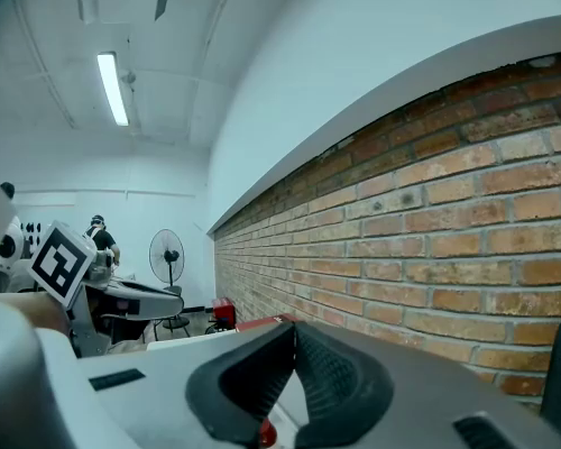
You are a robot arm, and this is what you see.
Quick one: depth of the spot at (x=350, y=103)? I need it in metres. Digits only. 0.328
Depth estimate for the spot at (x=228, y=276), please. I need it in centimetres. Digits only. 183.4
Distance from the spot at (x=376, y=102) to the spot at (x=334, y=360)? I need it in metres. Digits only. 0.468
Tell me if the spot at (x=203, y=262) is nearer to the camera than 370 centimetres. yes
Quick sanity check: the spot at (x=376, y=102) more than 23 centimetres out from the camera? yes
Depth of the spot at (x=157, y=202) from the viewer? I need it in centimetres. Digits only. 255.8
